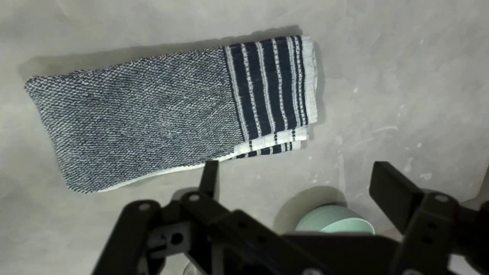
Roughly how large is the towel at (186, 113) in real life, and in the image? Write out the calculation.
True span ≈ 32.1 cm
Edge pixels: (50, 136), (315, 92)
Apparent span = √((315 − 50)² + (136 − 92)²) = 269 px
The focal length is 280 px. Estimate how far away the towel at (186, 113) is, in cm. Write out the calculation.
Distance from the camera = focal length × true span ÷ apparent span = 280 × 32.1 ÷ 269 = 33.4 cm
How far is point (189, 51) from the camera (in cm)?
34.4
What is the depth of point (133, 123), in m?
0.330
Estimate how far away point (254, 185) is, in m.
0.471
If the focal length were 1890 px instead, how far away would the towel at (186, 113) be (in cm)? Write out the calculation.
Distance from the camera = focal length × true span ÷ apparent span = 1890 × 32.1 ÷ 269 = 225.5 cm
